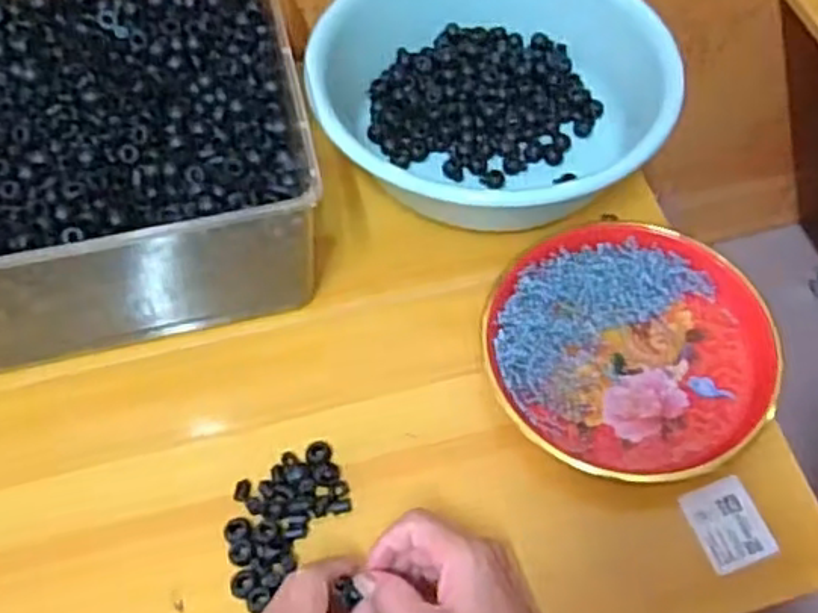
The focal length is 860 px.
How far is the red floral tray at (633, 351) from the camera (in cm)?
64.7
